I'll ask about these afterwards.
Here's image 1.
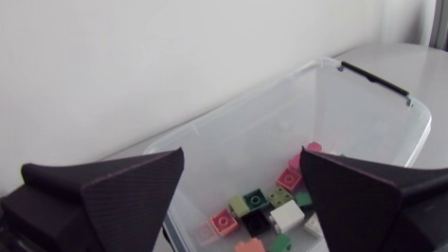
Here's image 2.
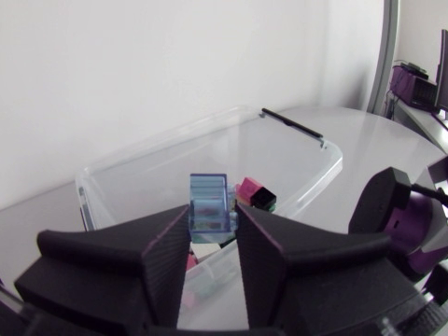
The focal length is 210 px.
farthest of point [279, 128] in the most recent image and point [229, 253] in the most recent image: Point [279, 128] in the most recent image.
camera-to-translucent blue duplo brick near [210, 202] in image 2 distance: 10.4 centimetres.
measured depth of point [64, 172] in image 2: 42.7 centimetres.
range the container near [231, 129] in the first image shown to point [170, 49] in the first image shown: 25.7 centimetres.
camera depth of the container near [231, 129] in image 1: 25.6 centimetres.
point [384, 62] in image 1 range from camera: 51.8 centimetres.
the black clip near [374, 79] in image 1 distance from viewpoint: 21.3 centimetres.
